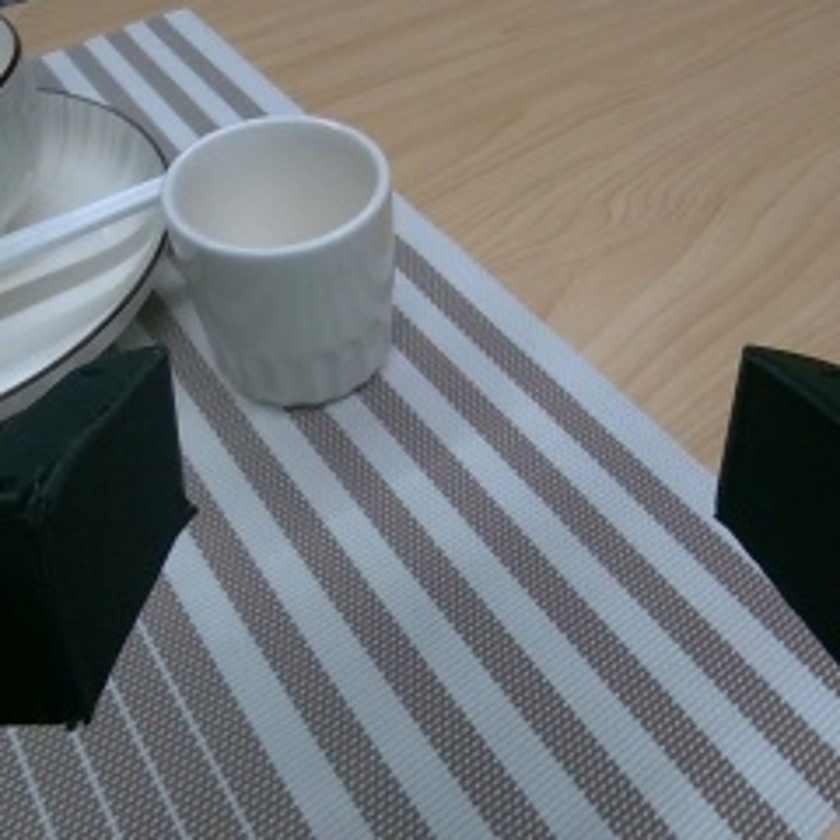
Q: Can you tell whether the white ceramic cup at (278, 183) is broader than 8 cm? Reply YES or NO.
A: NO.
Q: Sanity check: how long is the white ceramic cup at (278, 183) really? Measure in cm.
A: 8.7 cm.
